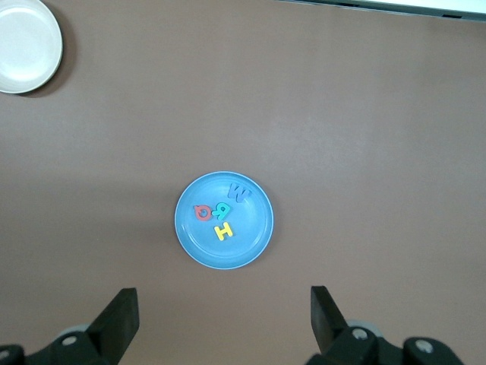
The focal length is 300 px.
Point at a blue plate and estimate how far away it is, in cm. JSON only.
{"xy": [254, 239], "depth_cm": 60.1}
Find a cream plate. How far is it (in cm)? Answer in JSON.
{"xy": [23, 46], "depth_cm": 60.1}
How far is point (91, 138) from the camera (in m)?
0.61
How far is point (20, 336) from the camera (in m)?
0.64
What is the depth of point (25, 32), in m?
0.60
